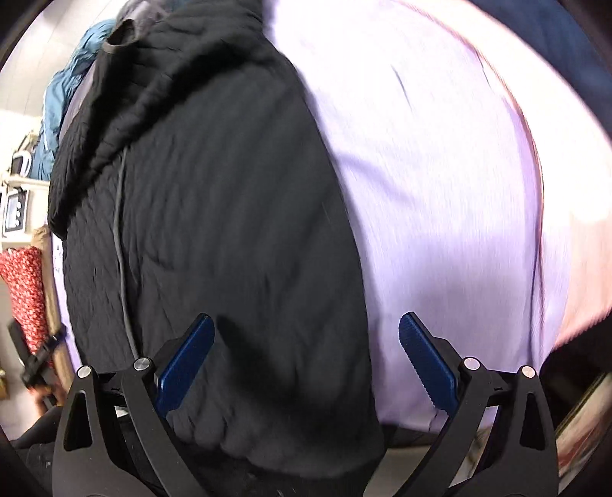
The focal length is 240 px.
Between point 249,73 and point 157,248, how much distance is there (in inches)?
6.48

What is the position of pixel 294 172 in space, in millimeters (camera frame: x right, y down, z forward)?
(-6, -43, 125)

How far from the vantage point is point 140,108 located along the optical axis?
166 mm

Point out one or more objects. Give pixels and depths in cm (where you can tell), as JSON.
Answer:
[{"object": "lilac sheet", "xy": [439, 190], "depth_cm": 12.0}, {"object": "blue garment", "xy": [61, 110]}]

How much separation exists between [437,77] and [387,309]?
167mm

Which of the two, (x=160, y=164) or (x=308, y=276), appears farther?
(x=160, y=164)

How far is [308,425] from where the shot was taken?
125mm

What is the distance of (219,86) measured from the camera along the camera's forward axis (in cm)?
15.9

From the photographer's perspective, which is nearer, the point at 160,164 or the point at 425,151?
the point at 425,151

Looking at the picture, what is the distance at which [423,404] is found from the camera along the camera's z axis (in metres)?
0.12

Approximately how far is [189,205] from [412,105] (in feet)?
0.56

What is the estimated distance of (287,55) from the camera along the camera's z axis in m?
0.15

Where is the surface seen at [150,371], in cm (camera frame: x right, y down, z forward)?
(-5.5, 4.3, 6.2)

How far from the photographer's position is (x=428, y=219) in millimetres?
123

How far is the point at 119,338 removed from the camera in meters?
0.18

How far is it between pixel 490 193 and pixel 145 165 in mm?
297

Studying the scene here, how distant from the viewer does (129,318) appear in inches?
6.94
